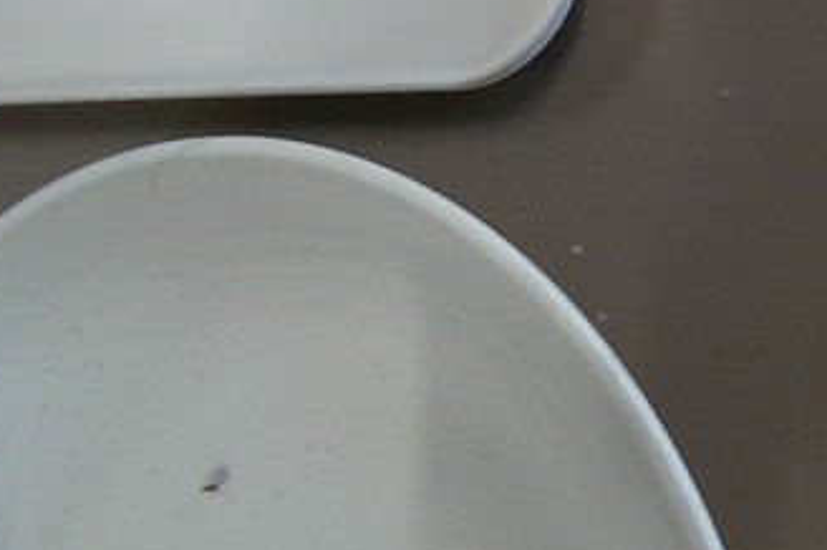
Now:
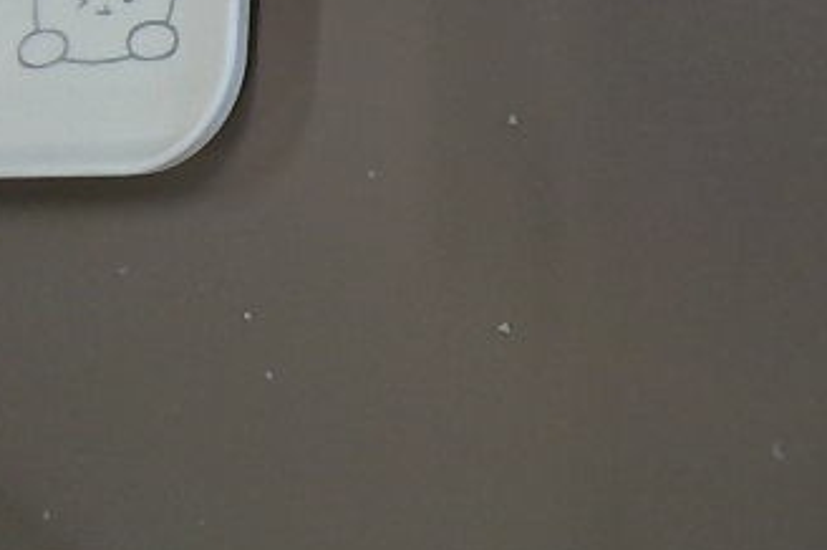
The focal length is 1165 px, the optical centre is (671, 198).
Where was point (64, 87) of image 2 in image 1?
[370, 1]
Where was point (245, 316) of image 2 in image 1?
[573, 251]
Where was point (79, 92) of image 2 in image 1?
[387, 6]
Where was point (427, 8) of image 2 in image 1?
out of view
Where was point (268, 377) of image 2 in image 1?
[599, 319]
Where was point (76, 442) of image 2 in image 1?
hidden
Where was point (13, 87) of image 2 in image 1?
[314, 2]
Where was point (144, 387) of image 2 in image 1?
hidden
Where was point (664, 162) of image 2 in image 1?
out of view
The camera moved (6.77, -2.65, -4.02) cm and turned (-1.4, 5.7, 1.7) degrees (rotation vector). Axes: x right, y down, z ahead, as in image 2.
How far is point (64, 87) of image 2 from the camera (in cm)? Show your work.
Same point in image 1: (370, 1)
Lens distortion: small
Without the rotation = (370, 1) rotated by (1.4, -5.7, -1.7) degrees = (235, -24)
Parallax in x = 235 - 64 = 171 px
Pixels from centre = 235 - 671 = -436 px
Depth = (focal length · move right - pixels from centre · move ahead) / parallax = (1165 · 6.77 - (-436) · (-4.02)) / 171 = (7887.05 - 1752.72) / 171 = 6134.33 / 171 = 35.9 cm
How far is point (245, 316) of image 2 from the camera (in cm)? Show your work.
Same point in image 1: (573, 251)
Lens distortion: small
Without the rotation = (573, 251) rotated by (1.4, -5.7, -1.7) degrees = (456, 228)
Parallax in x = 456 - 245 = 211 px
Pixels from centre = 456 - 671 = -215 px
Depth = (focal length · move right - pixels from centre · move ahead) / parallax = (1165 · 6.77 - (-215) · (-4.02)) / 211 = (7887.05 - 864.3) / 211 = 7022.75 / 211 = 33.3 cm
